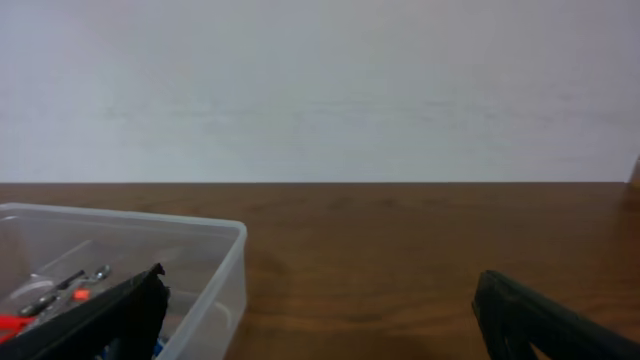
deeper object, the surface at <403, 257> vs the surface at <413, 96> - The surface at <413, 96>
camera range to the surface at <212, 262> - 13.6 inches
farther from viewpoint the surface at <516, 234> vs the surface at <631, 164> - The surface at <631, 164>
lens-to-surface at <604, 149> distance - 23.3 inches
the surface at <624, 54> z-depth - 20.8 inches
